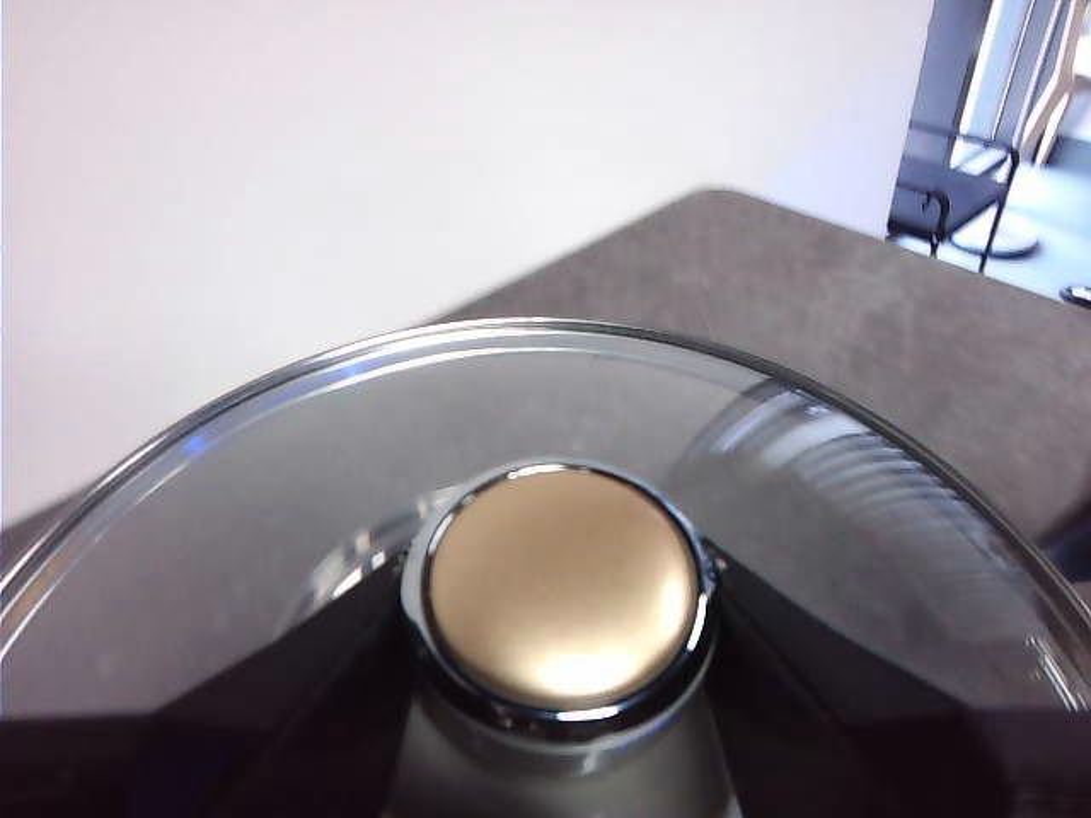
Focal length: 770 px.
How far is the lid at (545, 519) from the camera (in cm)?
16.5
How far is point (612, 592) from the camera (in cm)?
9.9
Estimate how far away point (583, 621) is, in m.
0.096
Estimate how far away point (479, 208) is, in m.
0.908
